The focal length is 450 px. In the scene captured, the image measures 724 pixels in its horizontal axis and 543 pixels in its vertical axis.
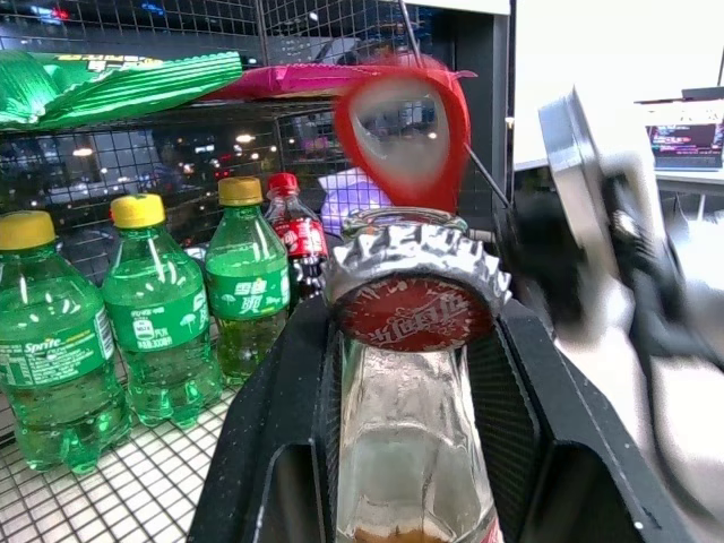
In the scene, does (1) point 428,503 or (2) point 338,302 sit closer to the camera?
(2) point 338,302

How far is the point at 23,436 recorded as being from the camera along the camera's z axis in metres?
0.27

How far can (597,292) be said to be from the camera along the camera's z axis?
16.0 cm

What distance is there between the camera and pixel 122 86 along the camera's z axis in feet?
0.51

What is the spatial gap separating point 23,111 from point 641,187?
19.0 centimetres

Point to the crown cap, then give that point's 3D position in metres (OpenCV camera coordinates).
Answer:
[416, 296], at (0.009, 0.004, 0.073)

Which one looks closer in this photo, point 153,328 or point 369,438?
point 369,438

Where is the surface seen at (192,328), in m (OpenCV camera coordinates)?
(-0.116, 0.038, 0.300)

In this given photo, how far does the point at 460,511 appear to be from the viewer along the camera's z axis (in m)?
0.11

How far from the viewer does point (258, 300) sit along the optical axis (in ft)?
1.10

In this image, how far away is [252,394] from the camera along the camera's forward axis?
0.07m

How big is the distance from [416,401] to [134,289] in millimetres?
239

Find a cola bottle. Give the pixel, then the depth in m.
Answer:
(295,232), 0.411 m

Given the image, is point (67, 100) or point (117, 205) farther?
point (117, 205)

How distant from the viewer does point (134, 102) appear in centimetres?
15.8

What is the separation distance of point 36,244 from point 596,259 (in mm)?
278

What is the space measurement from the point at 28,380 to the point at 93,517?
85mm

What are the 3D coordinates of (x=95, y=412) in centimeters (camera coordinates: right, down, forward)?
(-17.0, 8.8, 27.8)

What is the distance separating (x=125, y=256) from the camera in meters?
0.28
